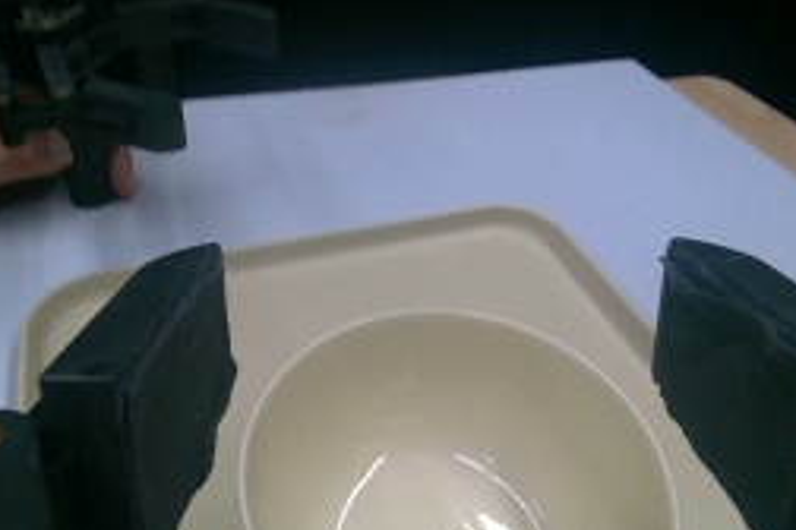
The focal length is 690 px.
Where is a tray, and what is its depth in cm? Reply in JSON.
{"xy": [484, 260], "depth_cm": 36.4}
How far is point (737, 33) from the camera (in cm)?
135.7
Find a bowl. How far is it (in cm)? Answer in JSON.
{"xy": [456, 487], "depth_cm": 25.7}
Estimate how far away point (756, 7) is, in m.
1.330
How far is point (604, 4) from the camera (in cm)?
115.8
